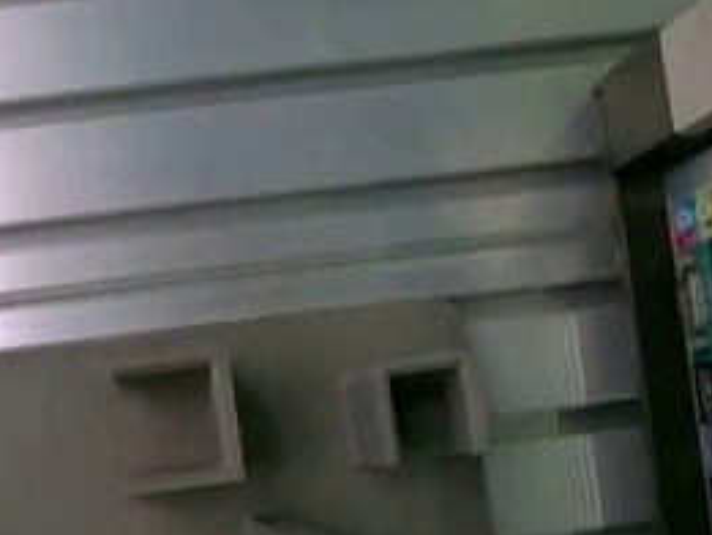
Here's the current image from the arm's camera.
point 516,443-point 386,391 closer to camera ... point 386,391
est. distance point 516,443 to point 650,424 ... 0.040 meters
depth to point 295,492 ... 0.333 meters
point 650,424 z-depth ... 0.345 meters
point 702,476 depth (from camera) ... 0.345 meters
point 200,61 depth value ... 0.354 meters
